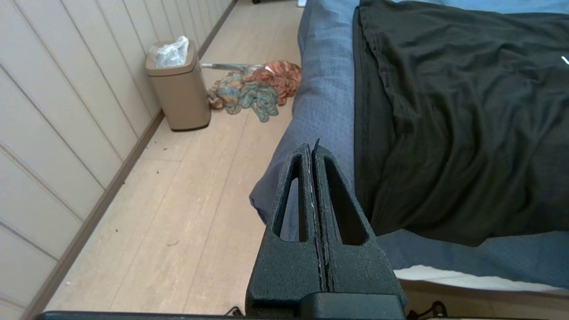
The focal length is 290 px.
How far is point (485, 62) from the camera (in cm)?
42.2
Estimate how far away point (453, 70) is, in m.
0.41
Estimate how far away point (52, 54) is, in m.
0.81
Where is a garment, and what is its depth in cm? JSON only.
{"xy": [463, 183], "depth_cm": 34.3}
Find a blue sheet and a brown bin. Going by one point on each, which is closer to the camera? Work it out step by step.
Blue sheet: pixel (528, 258), depth ≈ 39.4 cm
Brown bin: pixel (176, 81), depth ≈ 110.2 cm
Depths: 39.4 < 110.2
Closer: blue sheet
